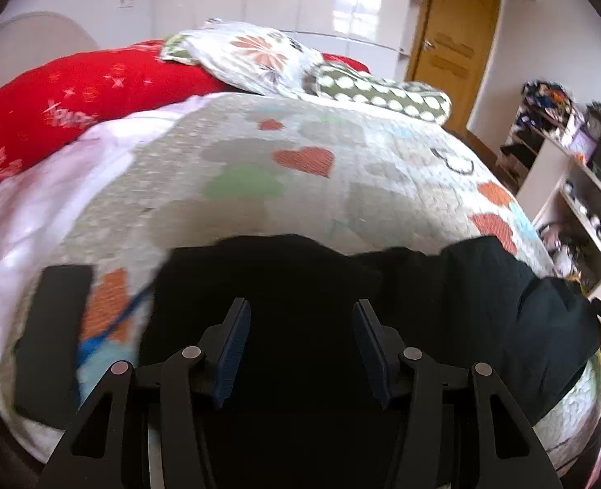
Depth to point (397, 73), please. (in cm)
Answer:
about 207.4cm
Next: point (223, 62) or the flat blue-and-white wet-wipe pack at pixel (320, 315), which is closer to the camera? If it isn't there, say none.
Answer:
none
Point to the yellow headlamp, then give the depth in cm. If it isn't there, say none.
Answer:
none
